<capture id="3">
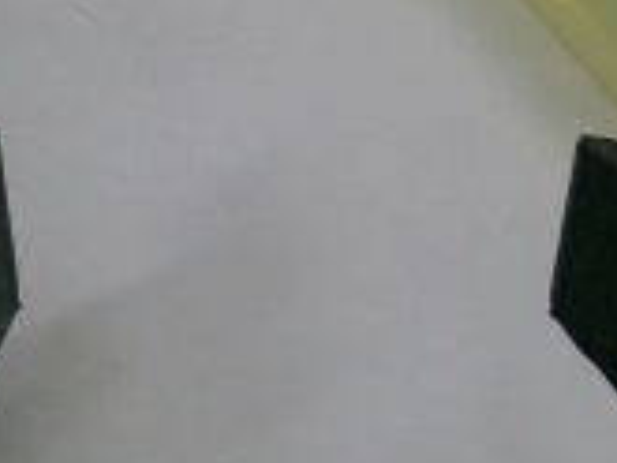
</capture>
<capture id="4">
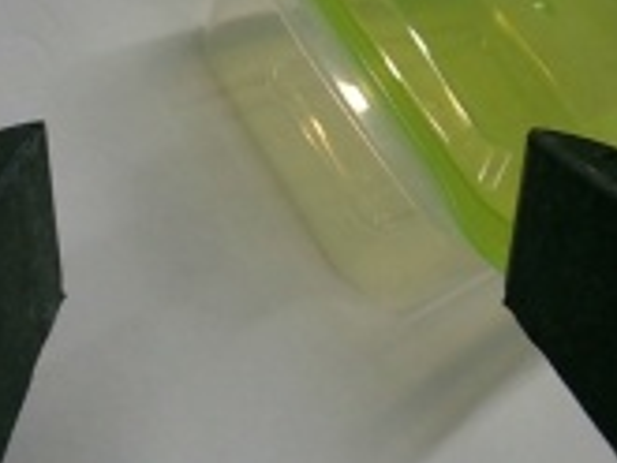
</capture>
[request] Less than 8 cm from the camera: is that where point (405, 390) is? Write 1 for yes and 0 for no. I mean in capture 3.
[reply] 0
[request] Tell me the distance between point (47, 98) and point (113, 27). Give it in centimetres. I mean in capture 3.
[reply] Around 2.8 cm
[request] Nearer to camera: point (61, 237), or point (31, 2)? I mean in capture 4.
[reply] Point (61, 237)
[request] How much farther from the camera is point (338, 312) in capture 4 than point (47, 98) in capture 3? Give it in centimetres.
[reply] 3.1 cm
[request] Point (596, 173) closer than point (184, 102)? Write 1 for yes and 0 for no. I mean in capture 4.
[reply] 1
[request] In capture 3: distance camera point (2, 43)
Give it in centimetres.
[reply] Around 15.5 cm
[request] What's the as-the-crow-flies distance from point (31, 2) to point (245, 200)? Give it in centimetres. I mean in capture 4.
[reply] Around 6.8 cm
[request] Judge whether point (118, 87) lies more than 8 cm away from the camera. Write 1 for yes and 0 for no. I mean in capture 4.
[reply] 1
